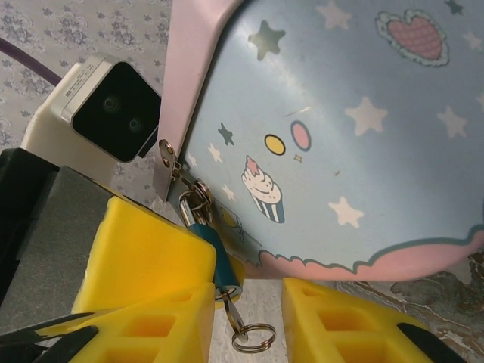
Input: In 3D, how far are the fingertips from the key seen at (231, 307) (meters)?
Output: 0.017m
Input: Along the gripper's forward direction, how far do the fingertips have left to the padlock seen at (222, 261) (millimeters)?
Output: 9mm
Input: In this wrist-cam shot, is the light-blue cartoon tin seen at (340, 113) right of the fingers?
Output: yes
